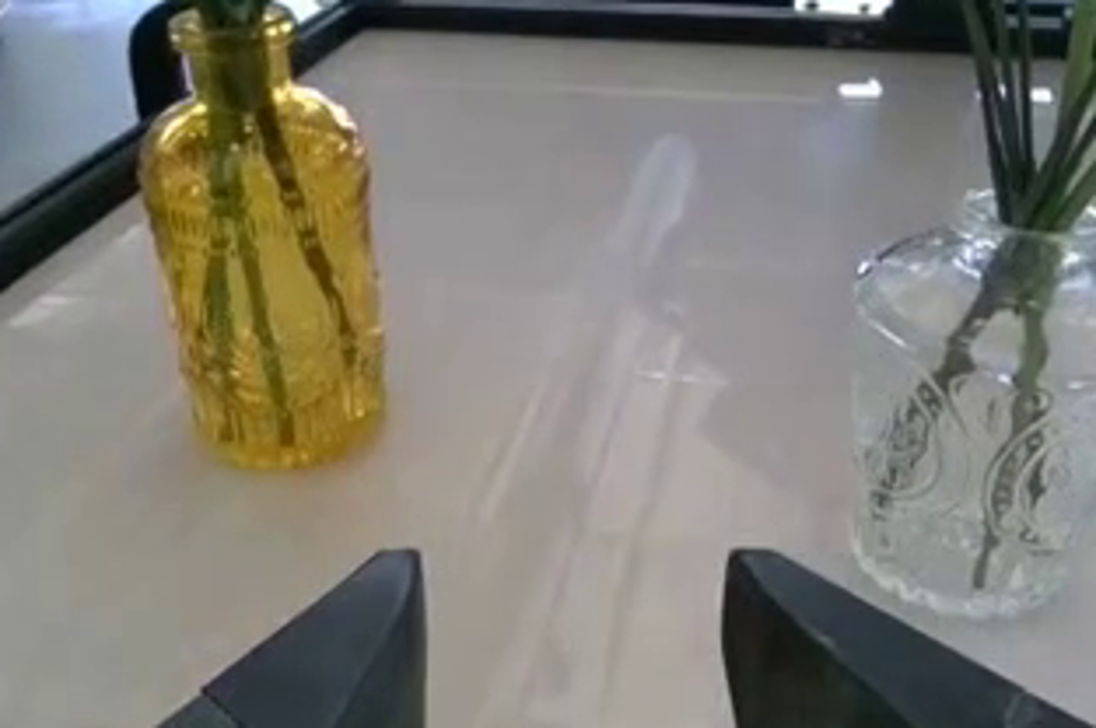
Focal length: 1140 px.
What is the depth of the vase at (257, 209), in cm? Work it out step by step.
Physical size ≈ 12.9 cm
Endpoints: (244, 29), (278, 468)
Size in pixels = √((278 - 244)² + (468 - 29)²) = 440 px
Depth = focal length × physical size / size in pixels = 1140 × 12.9 / 440 = 33.4 cm
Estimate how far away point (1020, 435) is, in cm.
25.1
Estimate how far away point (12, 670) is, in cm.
28.7
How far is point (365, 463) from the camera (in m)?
0.35
